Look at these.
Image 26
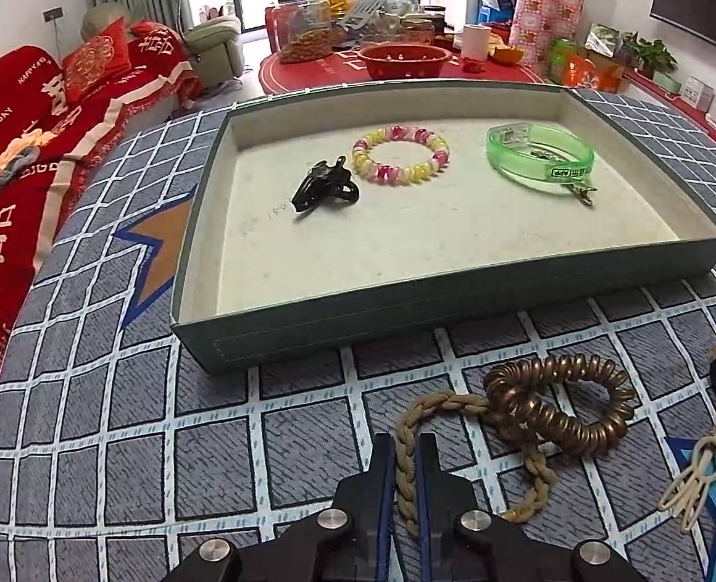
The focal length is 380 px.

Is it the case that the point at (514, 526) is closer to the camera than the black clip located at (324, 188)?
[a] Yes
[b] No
a
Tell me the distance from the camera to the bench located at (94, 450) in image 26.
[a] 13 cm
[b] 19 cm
a
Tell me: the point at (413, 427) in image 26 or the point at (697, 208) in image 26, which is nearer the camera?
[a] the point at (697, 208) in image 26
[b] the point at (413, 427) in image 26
b
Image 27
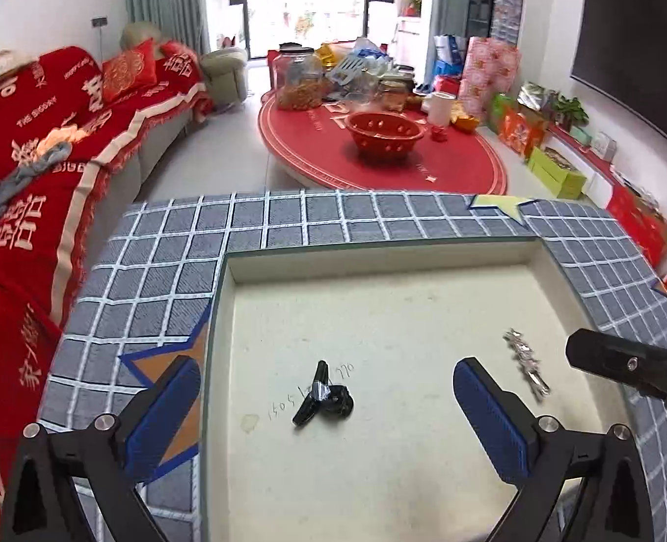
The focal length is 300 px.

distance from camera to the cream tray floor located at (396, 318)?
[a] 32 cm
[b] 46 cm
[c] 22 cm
c
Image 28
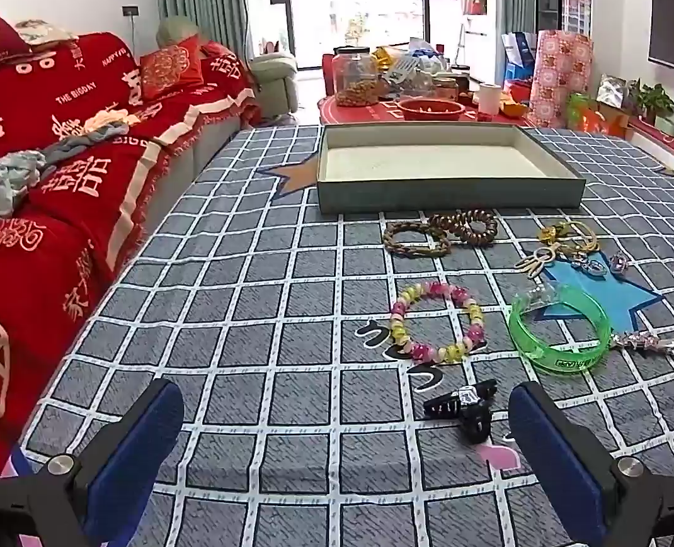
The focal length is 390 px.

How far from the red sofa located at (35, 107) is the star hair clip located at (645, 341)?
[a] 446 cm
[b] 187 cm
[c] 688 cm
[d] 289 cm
b
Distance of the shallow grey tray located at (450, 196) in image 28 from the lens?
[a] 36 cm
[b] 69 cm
a
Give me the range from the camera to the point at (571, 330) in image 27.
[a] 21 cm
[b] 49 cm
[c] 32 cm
a
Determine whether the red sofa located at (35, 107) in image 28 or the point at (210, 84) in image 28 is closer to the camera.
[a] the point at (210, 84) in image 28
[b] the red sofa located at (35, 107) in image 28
b
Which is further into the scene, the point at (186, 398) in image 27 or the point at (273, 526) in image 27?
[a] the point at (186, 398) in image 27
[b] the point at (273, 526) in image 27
b
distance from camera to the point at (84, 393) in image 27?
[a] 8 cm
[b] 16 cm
b
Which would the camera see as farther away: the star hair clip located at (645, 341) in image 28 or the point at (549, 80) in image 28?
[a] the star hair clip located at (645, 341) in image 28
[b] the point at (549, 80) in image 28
b
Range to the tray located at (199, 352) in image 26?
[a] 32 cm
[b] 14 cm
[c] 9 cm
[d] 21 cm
b
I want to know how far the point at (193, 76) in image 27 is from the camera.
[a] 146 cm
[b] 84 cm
a
